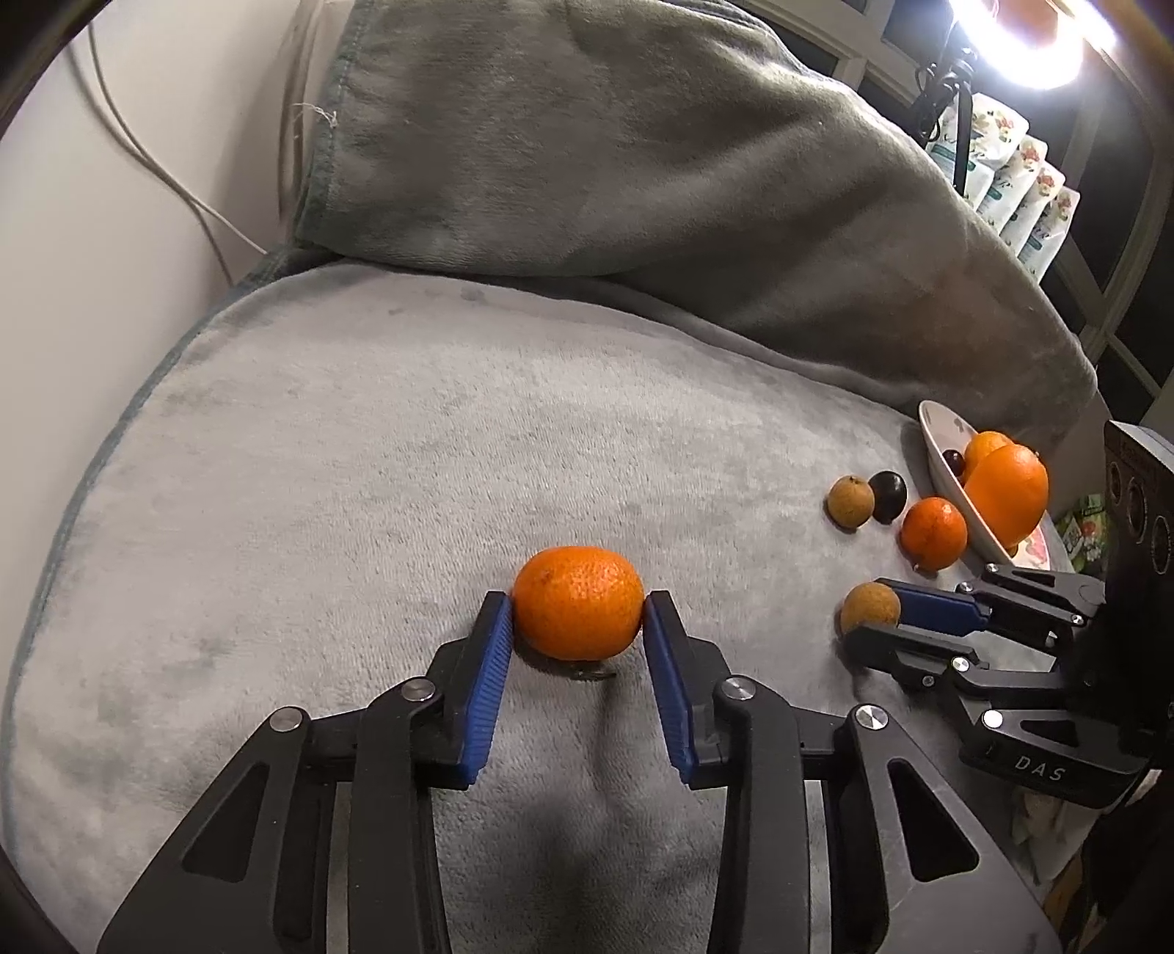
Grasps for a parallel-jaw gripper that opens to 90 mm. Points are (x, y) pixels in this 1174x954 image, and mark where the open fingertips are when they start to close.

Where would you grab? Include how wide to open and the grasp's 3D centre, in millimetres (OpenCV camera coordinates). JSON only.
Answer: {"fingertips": [[814, 474], [874, 542]], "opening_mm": 47, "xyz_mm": [133, 10, 197]}

